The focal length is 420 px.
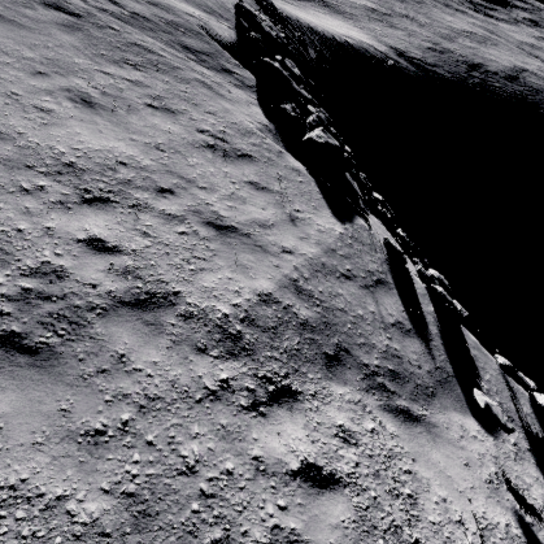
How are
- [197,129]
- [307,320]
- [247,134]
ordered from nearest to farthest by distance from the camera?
[307,320] → [197,129] → [247,134]

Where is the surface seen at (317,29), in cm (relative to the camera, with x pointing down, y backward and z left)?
(-2528, -4144, -459)

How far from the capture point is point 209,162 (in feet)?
28.5

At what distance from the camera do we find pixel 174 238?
21.9ft

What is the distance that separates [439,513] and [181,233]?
5.26 m

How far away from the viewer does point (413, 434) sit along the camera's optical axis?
6.72 meters

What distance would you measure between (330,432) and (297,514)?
1.25m

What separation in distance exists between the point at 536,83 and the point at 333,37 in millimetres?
54531

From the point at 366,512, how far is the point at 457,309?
8946 millimetres

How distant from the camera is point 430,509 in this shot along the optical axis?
5.74 metres

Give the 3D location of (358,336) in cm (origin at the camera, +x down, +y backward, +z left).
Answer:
(108, -755, -146)

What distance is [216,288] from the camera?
6332mm

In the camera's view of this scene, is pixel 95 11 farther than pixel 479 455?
Yes

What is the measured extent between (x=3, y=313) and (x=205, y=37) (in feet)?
43.9

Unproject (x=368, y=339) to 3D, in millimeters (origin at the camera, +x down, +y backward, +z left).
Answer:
(1135, -7655, -1640)

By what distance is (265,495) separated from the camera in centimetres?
465

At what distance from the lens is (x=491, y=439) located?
787 cm

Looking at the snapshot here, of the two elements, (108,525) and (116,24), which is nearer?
(108,525)

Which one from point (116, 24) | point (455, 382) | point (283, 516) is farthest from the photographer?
point (116, 24)

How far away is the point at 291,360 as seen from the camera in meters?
6.32

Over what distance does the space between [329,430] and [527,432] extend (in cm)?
522

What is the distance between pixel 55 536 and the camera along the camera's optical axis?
362 centimetres
